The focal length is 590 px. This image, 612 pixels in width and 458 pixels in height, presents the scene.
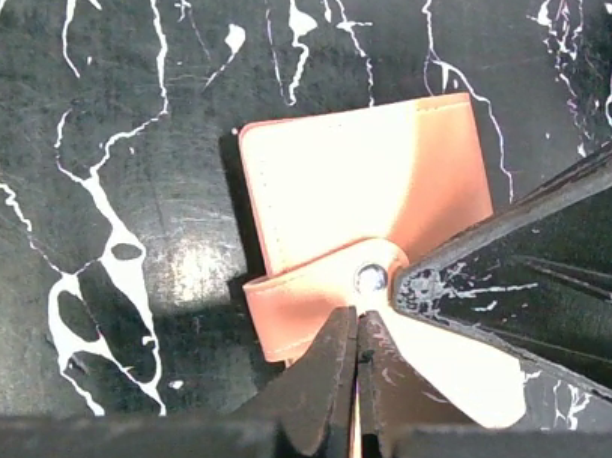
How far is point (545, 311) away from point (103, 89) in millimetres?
124

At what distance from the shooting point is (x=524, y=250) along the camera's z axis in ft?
0.443

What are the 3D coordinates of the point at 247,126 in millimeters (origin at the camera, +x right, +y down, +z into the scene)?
(-15, -27, 161)

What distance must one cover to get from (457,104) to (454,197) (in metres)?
0.028

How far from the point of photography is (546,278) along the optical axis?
0.440 feet

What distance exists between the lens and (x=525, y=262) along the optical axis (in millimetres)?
135

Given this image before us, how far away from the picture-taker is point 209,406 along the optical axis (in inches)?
6.38

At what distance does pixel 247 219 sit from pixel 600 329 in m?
0.097

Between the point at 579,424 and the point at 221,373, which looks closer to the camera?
the point at 221,373

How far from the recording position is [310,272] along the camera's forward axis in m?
0.161

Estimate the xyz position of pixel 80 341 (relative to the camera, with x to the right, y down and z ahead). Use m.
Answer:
(-0.056, 0.028, 0.151)

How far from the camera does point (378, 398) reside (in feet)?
0.286

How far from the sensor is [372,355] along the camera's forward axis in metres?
0.108

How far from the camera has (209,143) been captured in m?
0.164

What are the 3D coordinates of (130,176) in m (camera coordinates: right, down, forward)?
(-0.045, -0.013, 0.156)

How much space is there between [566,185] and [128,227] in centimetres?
10.8

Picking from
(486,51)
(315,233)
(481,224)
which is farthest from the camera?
(486,51)

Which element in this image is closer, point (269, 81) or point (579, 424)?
point (269, 81)

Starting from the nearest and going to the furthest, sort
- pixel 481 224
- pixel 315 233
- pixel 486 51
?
pixel 481 224
pixel 315 233
pixel 486 51

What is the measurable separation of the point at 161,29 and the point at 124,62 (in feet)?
0.045

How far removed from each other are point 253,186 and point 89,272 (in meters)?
0.046

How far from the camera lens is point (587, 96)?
0.718 ft
